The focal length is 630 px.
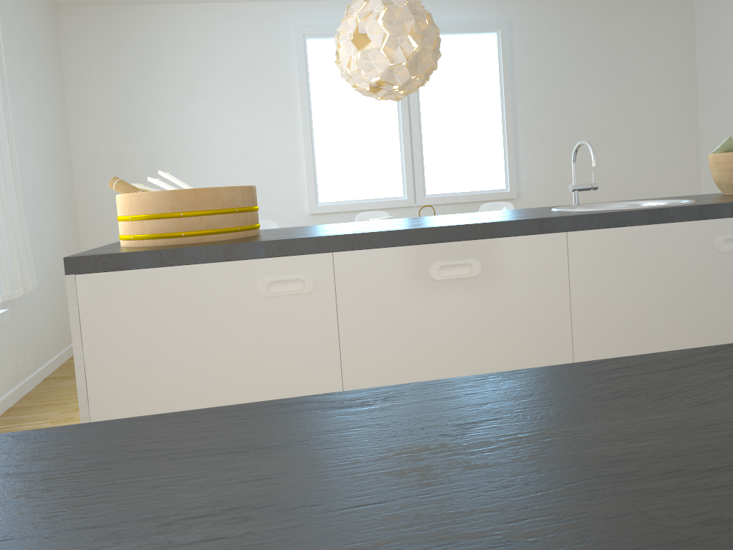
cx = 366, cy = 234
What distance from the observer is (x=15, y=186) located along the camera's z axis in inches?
147

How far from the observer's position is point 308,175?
541cm

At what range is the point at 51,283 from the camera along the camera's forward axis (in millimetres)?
4392

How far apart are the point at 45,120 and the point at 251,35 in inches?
69.5

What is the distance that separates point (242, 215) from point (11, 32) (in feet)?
10.8

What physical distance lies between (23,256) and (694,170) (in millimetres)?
5713

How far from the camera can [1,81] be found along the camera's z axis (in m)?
3.64

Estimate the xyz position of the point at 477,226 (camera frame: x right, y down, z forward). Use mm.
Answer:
(275, -21, 1567)

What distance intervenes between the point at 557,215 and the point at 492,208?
3374mm

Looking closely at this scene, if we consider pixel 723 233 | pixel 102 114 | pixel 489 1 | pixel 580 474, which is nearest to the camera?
pixel 580 474

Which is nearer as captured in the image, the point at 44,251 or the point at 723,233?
the point at 723,233

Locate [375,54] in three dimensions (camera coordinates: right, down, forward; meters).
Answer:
(0.05, -1.00, 3.50)

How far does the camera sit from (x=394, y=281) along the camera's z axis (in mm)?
1538

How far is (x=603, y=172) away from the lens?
591 centimetres

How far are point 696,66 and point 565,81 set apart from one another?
1.34 m

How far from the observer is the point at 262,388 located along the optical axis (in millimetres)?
1499

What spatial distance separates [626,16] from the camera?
5.87 m

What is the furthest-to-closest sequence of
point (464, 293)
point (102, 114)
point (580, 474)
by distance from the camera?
point (102, 114), point (464, 293), point (580, 474)

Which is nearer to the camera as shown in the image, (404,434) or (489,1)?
(404,434)

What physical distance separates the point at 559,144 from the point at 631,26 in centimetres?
130

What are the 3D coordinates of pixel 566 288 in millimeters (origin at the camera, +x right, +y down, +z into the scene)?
(510, 137, 1615)

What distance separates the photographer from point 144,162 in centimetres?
523

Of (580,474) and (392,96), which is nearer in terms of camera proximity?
(580,474)
